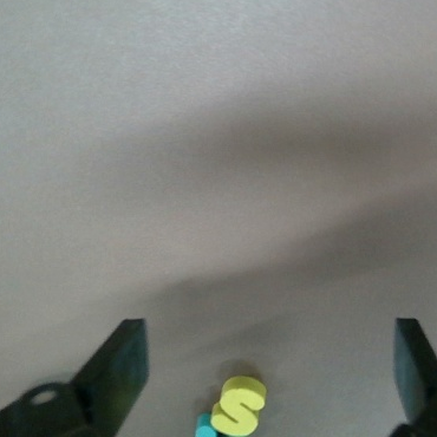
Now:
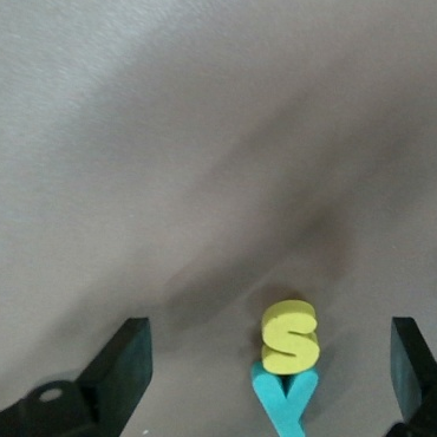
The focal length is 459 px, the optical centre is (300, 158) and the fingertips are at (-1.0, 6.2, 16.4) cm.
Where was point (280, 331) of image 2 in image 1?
[235, 400]
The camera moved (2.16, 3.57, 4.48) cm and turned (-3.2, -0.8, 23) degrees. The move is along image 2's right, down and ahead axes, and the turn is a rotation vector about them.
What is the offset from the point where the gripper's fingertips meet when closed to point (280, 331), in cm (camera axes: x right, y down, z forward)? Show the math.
Same point in image 1: (235, 400)
Lens distortion: small
Without the rotation = (235, 400) rotated by (3.2, 0.8, -23) degrees = (335, 373)
Parallax in x = 335 − 280 = 55 px
Pixels from centre = 335 − 300 = 35 px
Depth = (focal length × move right − pixels from centre × move ahead) / parallax = (459 × 2.16 − 35 × 4.48) / 55 = (991.44 − 156.8) / 55 = 834.64 / 55 = 15.2 cm
Right of the camera = (x − centre x) × depth / focal length = (280 − 300) × 15.2 / 459 = -0.7 cm
Down from the camera = (y − centre y) × depth / focal length = (331 − 158) × 15.2 / 459 = 5.7 cm
From the fingertips = (right, down, depth) − fingertips = (-0.7, 5.7, 15.2) − (-1.0, 6.2, 16.4) = (0.3, -0.5, -1.2) cm
Would closing now pinch that exact spot? yes
